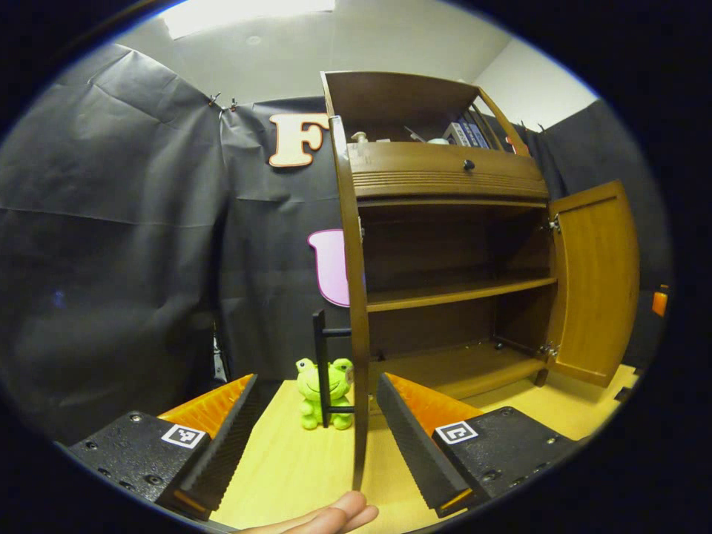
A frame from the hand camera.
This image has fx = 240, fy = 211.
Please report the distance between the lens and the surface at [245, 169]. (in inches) About 27.4 inches.
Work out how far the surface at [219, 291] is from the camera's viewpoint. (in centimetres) 59.4 centimetres, roughly.
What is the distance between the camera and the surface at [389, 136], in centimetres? 74.1 centimetres, roughly.
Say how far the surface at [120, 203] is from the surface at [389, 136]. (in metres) Just about 0.851 metres.
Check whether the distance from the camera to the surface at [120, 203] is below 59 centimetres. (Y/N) Y
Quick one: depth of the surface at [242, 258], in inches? Roughly 25.7 inches from the viewpoint.
